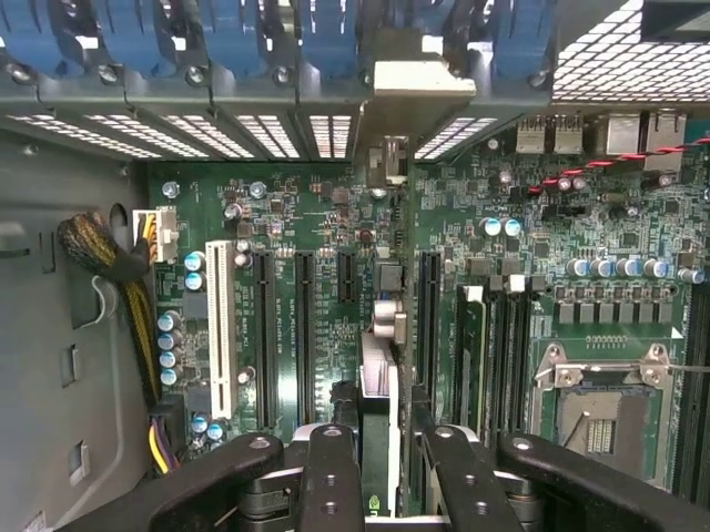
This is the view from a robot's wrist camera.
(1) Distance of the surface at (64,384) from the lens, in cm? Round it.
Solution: about 16 centimetres
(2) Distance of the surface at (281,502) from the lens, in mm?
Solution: about 96 millimetres
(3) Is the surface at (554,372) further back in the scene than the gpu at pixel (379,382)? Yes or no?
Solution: yes
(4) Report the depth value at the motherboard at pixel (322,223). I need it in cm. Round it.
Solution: about 22 centimetres
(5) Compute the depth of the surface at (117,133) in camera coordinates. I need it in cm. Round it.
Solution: about 14 centimetres
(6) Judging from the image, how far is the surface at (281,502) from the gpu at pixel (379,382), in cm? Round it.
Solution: about 5 centimetres
